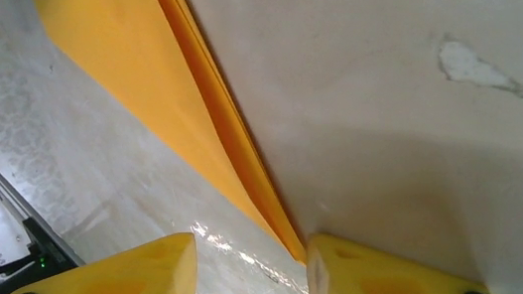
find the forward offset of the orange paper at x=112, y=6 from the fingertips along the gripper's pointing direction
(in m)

About 0.046 m.

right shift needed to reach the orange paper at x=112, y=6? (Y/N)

N.

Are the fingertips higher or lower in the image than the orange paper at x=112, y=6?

Lower.

